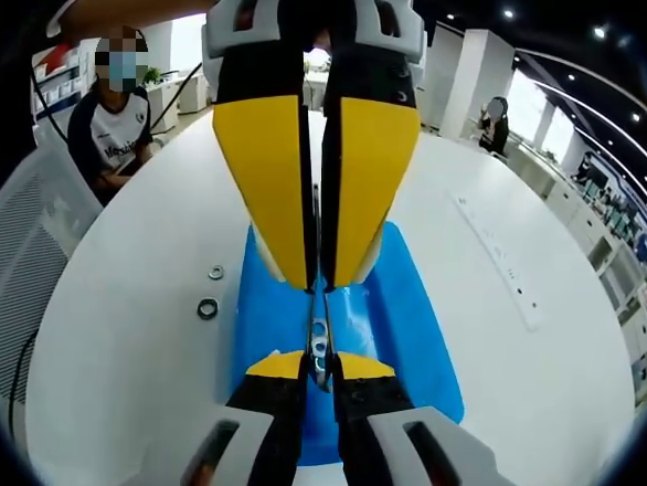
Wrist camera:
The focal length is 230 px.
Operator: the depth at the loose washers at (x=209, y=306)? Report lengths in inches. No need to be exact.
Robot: ~7 inches
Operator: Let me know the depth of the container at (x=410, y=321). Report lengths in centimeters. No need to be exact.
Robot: ~15 centimeters
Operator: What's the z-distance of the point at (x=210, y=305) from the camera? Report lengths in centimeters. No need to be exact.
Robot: ~17 centimeters
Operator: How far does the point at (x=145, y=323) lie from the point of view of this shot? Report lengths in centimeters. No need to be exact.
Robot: ~15 centimeters
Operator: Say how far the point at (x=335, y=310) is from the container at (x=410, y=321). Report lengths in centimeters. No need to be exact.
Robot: ~6 centimeters
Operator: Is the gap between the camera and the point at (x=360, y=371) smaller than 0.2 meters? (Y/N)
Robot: Y
